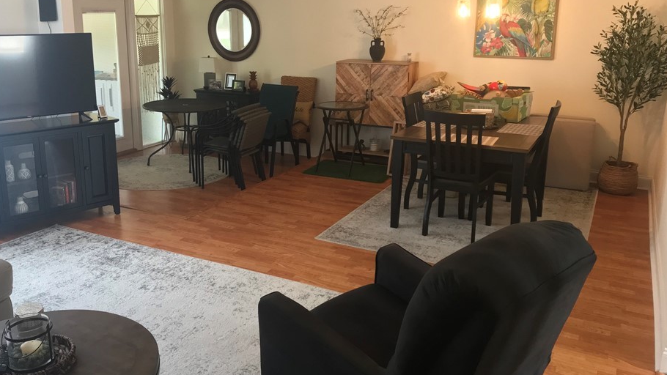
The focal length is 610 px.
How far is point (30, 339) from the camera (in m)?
2.200
